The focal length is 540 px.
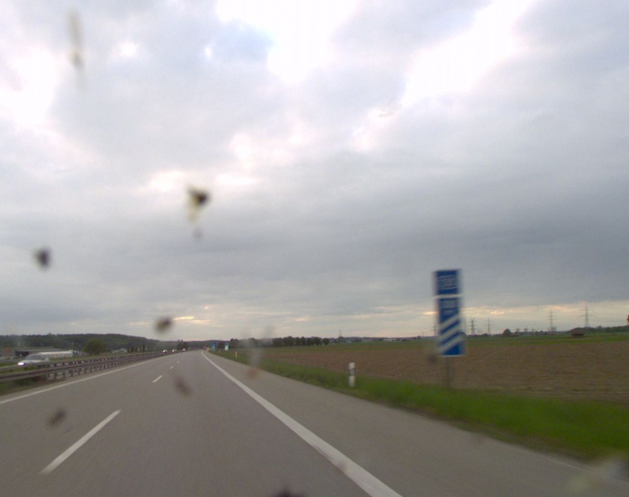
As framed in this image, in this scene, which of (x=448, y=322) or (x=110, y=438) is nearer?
(x=110, y=438)

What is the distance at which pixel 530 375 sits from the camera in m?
49.4

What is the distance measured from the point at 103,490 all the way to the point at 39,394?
13540 mm

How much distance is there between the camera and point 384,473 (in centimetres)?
644

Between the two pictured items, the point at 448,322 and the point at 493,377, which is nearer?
the point at 448,322

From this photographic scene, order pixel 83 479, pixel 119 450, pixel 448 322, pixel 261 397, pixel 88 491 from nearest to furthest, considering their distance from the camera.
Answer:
1. pixel 88 491
2. pixel 83 479
3. pixel 119 450
4. pixel 448 322
5. pixel 261 397

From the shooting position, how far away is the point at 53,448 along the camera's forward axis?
7.25m

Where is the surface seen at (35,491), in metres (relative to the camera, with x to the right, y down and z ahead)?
(-2.93, 2.50, 4.89)

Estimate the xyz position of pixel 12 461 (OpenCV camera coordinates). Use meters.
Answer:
(-4.03, 2.78, 6.21)

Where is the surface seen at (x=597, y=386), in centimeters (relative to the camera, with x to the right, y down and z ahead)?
(1753, 909, 3879)

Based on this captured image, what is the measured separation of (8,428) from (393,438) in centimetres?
716

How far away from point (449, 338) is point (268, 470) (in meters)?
9.04

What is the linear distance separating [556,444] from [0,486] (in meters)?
7.75

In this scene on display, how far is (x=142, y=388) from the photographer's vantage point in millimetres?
19114

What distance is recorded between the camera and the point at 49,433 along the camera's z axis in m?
8.60

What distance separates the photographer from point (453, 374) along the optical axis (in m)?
52.9

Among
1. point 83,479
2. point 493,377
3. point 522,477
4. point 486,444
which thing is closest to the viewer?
point 83,479

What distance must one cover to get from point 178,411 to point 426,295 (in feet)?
22.8

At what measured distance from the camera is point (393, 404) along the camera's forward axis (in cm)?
1413

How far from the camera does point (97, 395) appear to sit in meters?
16.3

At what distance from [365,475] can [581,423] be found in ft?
16.6

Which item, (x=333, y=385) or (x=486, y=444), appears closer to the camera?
(x=486, y=444)

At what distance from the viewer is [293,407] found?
13.4 meters
